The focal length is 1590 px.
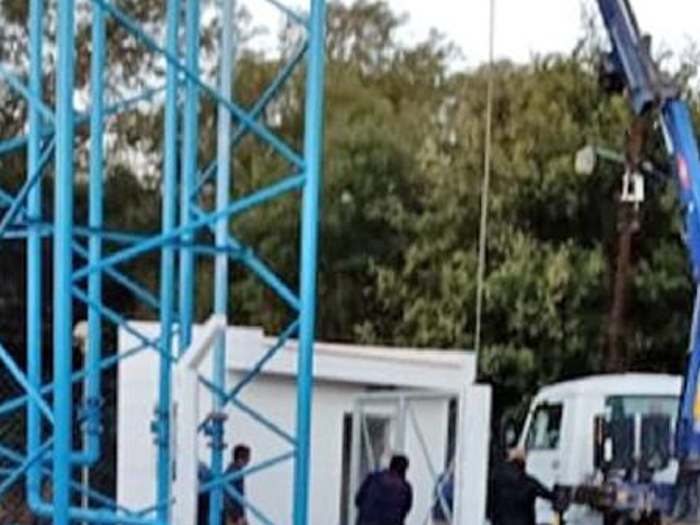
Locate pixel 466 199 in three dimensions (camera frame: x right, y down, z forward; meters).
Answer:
(1.78, -0.97, 24.44)

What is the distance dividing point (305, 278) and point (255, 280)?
14062 mm

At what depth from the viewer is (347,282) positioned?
2798cm

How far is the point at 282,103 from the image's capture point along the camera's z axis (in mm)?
29701

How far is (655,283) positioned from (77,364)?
8.47 m

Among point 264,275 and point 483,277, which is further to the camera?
point 483,277

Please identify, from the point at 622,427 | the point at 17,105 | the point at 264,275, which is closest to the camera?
the point at 264,275

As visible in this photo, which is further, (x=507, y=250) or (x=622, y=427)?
(x=507, y=250)

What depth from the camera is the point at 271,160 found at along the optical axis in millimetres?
28330

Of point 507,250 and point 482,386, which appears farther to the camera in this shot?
point 507,250

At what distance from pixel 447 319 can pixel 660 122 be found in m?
7.67

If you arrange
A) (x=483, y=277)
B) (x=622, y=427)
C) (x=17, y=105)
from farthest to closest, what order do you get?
1. (x=17, y=105)
2. (x=483, y=277)
3. (x=622, y=427)

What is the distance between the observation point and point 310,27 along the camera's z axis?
42.6ft

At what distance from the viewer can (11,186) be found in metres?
25.6

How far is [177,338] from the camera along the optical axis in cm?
1405

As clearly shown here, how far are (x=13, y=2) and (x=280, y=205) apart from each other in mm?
5574

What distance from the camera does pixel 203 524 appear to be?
46.9 feet

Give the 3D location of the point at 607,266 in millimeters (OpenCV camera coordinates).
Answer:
(3760, 57, 23294)

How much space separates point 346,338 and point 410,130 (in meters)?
4.25

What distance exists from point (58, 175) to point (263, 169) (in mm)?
16186

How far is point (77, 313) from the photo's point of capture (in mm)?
22732

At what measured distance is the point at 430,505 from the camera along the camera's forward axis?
1523 cm

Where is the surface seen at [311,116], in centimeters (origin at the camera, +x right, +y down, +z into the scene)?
(-31, -119, 1304)
